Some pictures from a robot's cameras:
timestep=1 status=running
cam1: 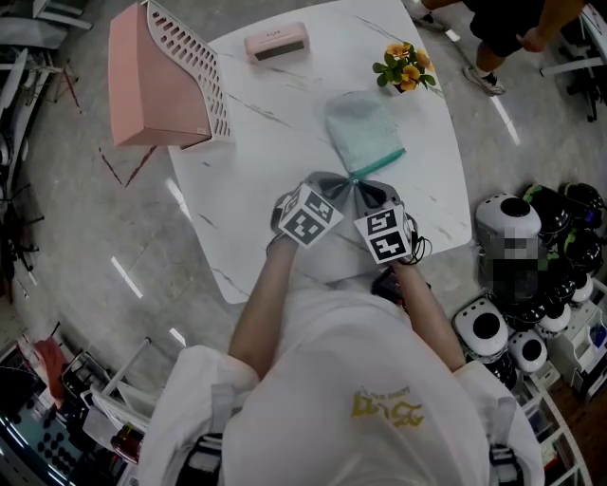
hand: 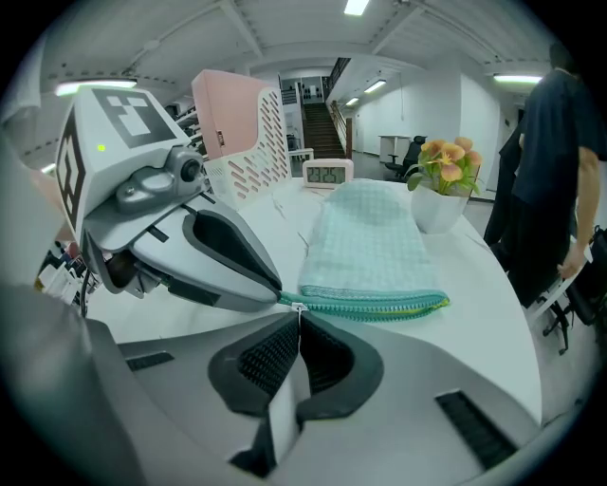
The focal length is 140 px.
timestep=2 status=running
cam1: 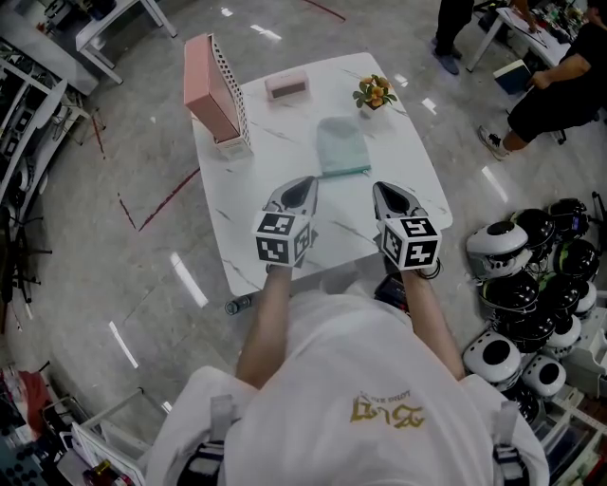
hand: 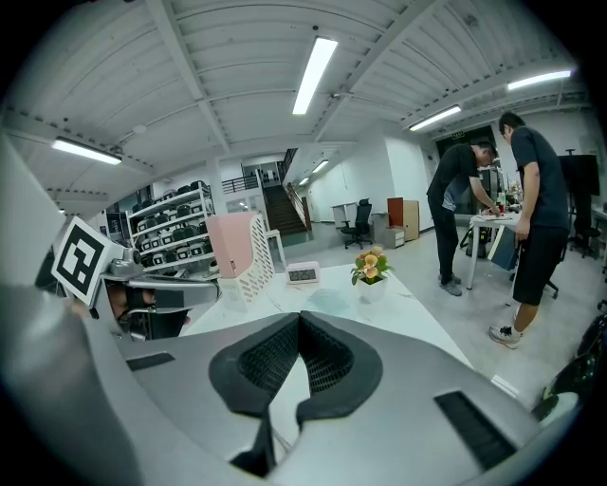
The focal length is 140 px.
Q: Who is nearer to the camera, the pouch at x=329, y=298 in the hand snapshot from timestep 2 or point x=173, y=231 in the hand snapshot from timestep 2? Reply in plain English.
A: The pouch at x=329, y=298 in the hand snapshot from timestep 2 is the nearer one.
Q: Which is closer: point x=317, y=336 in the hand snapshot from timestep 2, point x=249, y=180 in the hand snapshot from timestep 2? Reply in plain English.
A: Point x=317, y=336 in the hand snapshot from timestep 2, by the look of it.
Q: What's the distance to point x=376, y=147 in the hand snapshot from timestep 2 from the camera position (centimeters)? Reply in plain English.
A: Around 272.5 cm.
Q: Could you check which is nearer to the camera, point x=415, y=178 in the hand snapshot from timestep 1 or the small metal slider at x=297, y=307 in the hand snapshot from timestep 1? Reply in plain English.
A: The small metal slider at x=297, y=307 in the hand snapshot from timestep 1 is nearer the lens.
